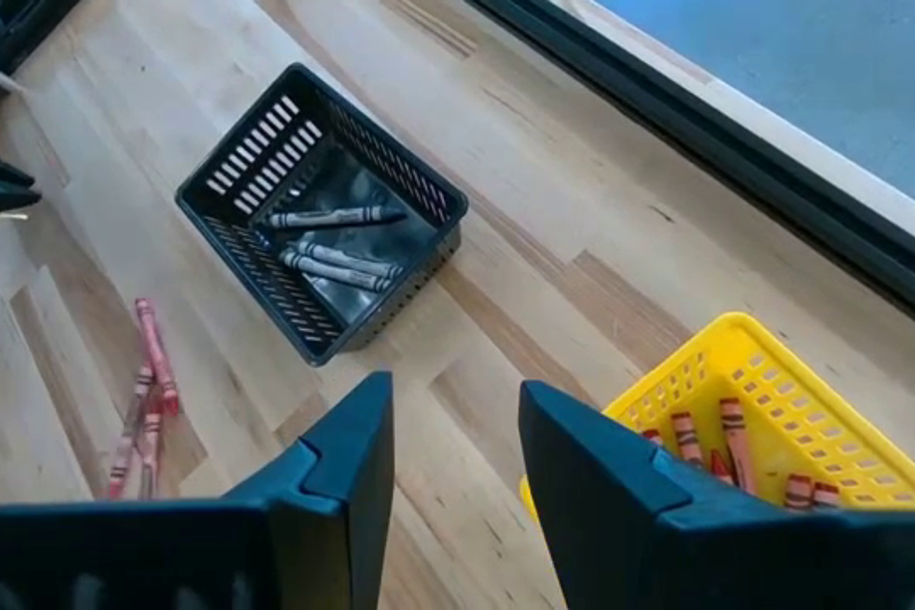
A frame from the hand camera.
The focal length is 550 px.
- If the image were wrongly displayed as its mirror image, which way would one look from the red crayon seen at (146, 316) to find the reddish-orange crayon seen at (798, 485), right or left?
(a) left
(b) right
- a
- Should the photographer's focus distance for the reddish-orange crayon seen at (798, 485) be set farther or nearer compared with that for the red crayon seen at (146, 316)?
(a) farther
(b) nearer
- b
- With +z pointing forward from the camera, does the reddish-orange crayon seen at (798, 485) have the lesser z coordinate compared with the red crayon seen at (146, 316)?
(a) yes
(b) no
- a
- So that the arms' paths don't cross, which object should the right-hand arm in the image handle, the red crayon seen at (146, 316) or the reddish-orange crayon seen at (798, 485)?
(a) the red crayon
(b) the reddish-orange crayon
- b
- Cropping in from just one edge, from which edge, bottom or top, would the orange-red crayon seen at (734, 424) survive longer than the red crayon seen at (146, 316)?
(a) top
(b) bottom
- a
